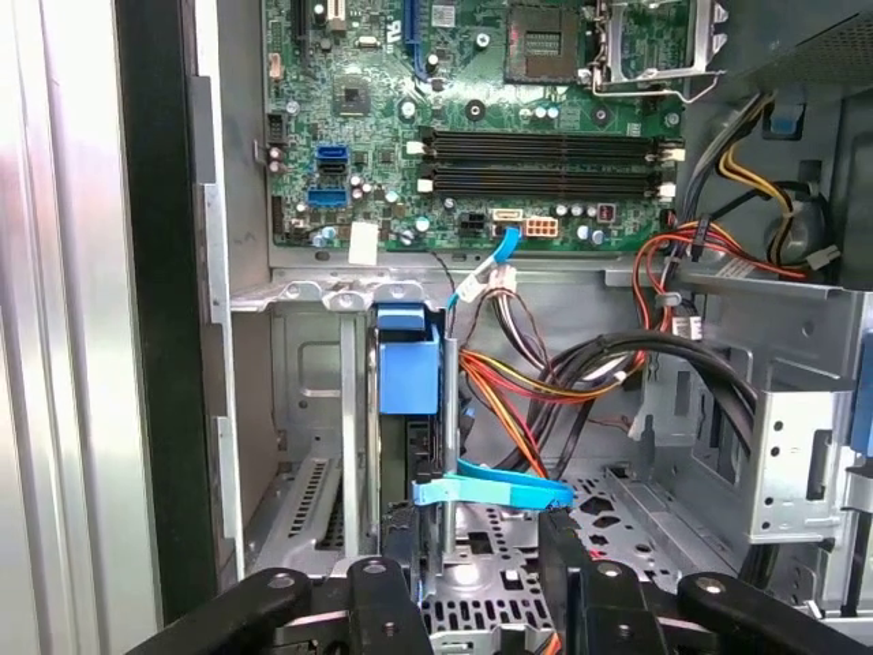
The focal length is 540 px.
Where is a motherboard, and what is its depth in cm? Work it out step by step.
Location: (438, 122)
Edge pixels: (266, 126), (679, 126)
Size in pixels = 679 − 266 = 413 px
Real size ≈ 24.5 cm
Distance from the camera = focal length × real size / size in pixels = 540 × 24.5 / 413 = 32.0 cm
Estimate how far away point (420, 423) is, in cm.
20.3
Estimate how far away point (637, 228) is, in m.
0.334
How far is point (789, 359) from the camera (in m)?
0.235
